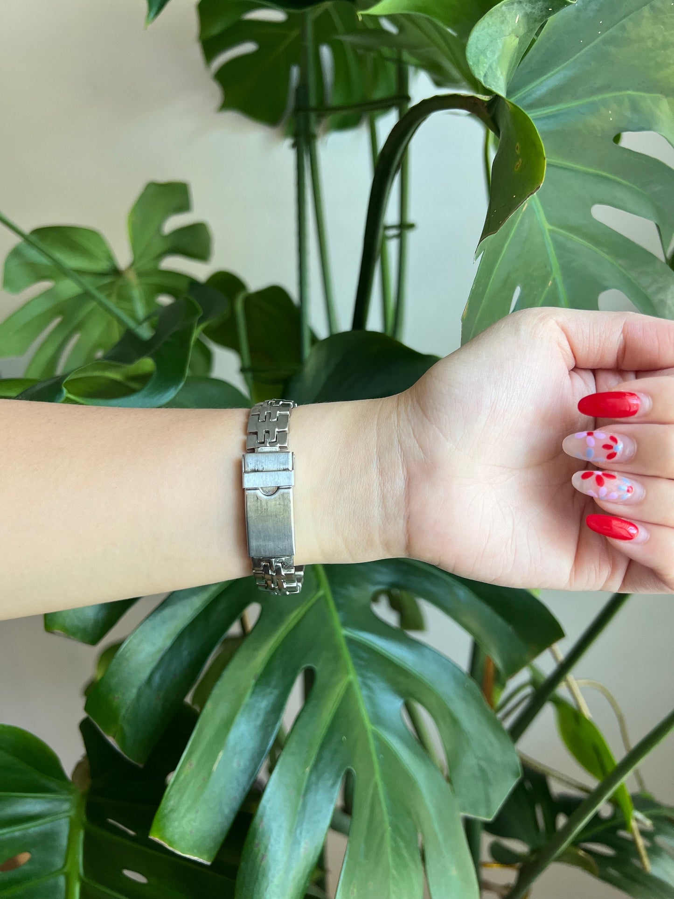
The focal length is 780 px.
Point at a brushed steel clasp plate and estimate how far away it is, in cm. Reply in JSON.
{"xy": [269, 504], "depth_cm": 24.5}
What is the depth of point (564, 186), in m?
0.258
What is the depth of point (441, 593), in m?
0.298
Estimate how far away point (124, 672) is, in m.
0.270
